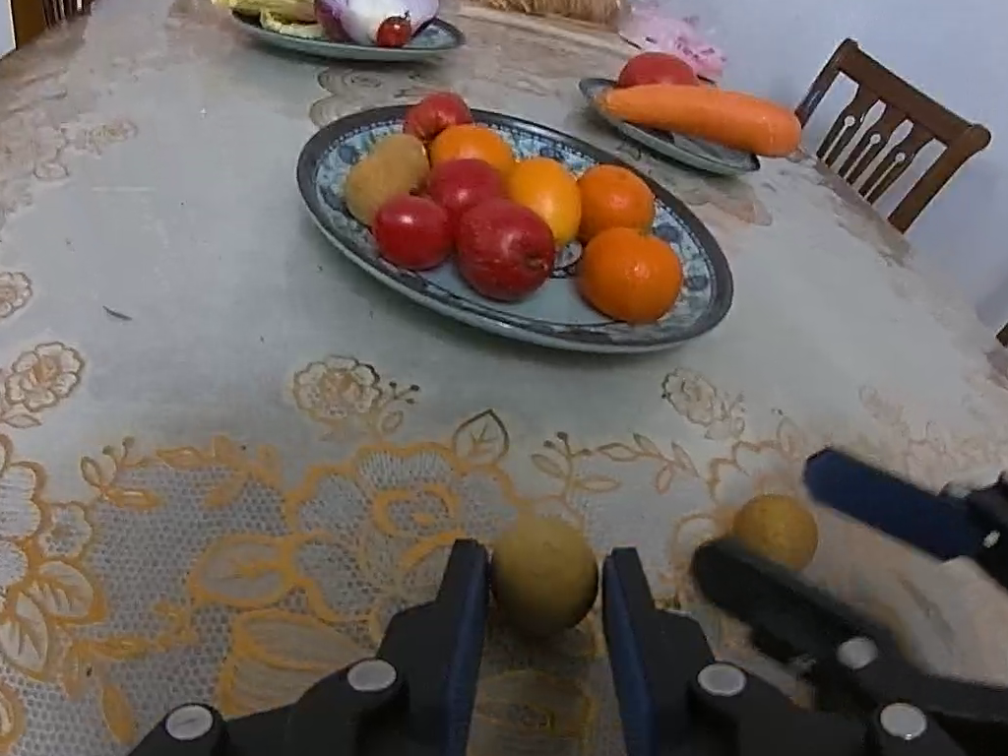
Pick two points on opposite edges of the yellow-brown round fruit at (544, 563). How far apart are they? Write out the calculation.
Real size ≈ 2.5 cm
Opposite edges: (544, 516), (544, 637)
Size in pixels = 637 - 516 = 121 px
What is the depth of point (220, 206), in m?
0.19
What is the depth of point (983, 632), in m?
0.17
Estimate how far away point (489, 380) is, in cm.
17.5
